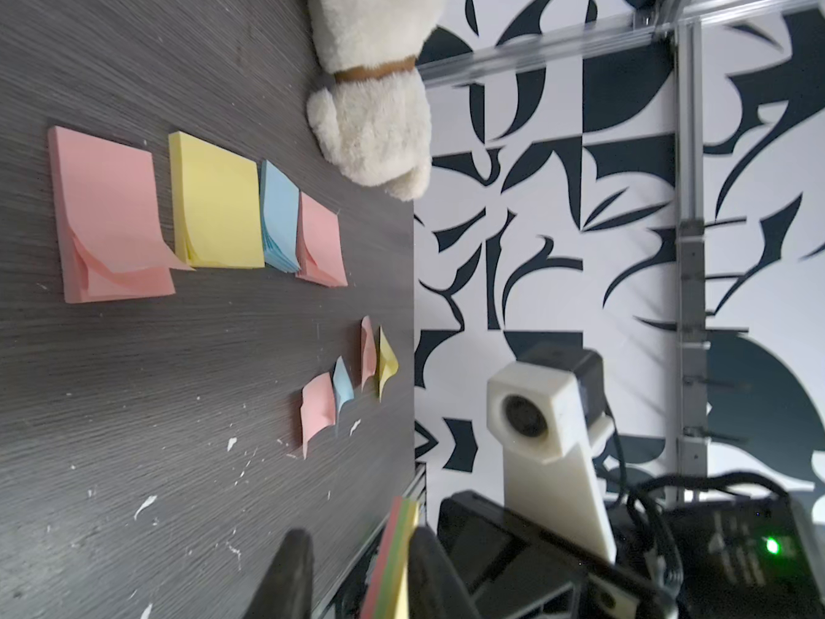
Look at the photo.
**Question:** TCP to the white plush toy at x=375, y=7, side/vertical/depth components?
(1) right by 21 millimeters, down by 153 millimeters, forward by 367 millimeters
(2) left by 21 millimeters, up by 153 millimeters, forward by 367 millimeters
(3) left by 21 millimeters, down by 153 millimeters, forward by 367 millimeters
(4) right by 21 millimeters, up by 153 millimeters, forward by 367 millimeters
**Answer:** 4

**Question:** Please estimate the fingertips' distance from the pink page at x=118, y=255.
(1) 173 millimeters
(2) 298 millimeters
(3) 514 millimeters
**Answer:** 1

